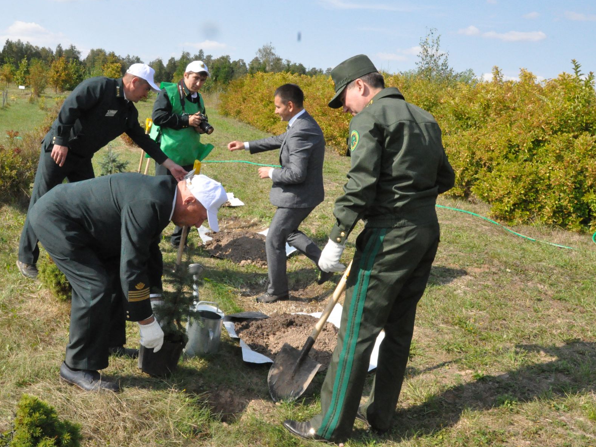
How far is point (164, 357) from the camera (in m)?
3.082
